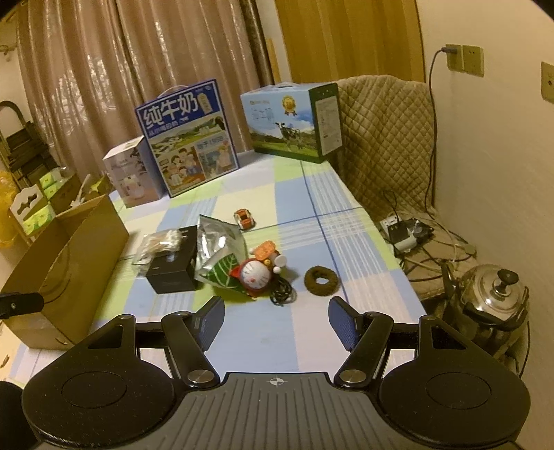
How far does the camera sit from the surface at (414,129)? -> About 76.6 cm.
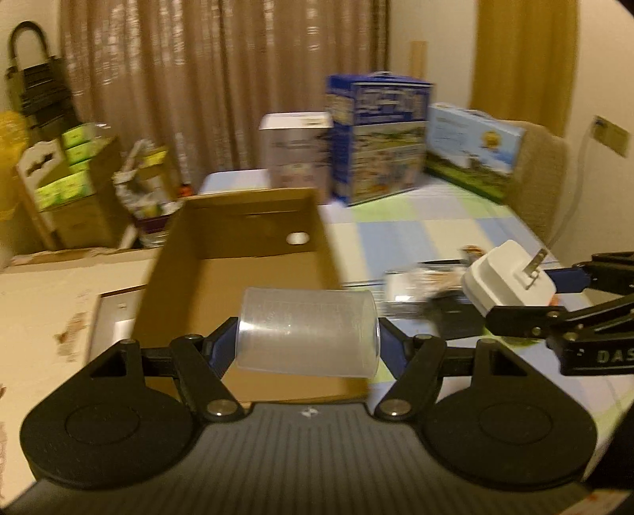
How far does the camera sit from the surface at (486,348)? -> About 8.0 cm.
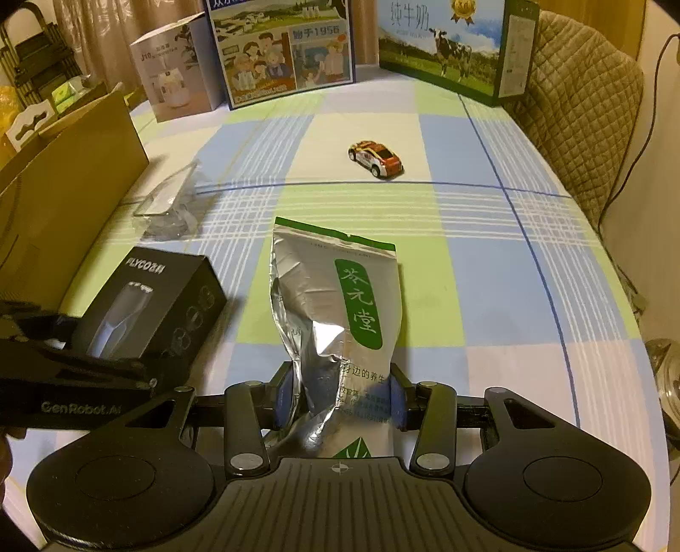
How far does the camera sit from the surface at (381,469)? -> About 5.6 cm.
